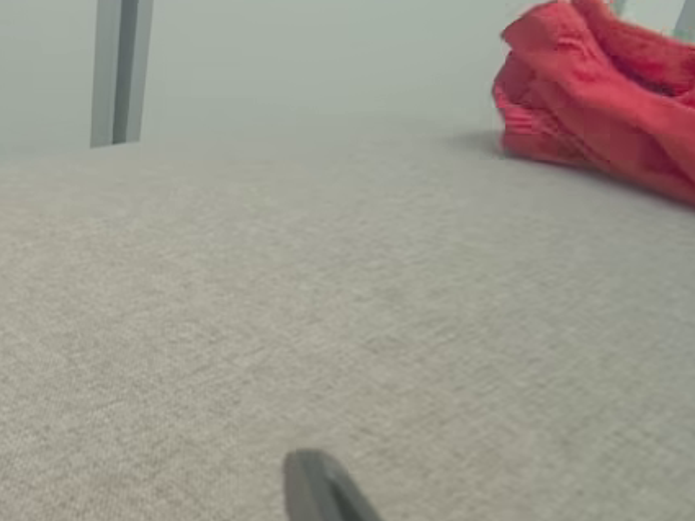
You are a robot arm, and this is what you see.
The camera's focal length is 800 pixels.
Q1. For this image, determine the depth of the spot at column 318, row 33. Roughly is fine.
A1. about 967 millimeters

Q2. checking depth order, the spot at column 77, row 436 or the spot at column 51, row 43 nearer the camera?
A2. the spot at column 77, row 436

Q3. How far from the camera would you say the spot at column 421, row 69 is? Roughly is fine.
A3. about 1150 millimeters

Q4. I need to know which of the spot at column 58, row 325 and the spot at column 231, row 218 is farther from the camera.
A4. the spot at column 231, row 218

